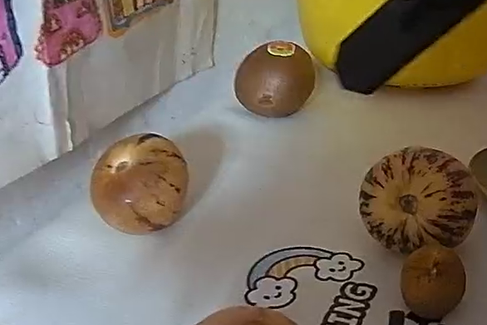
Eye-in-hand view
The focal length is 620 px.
Which side of the yellow bowl at pixel (336, 4) would you tap to send it toward the middle of the picture, right or left?
Right.
Suppose the robot wants the yellow bowl at pixel (336, 4) dead centre in its view. Should it rotate the camera right or left?
Right.
If an object sitting exactly at the photo's centre swapped places with the small brown fruit at pixel (138, 180), which way would that object move, right or left?
Left.
If x were measured leftward from the right edge, which of the small brown fruit at pixel (138, 180) and the image centre would have the higher x, the centre or the object?
The object.
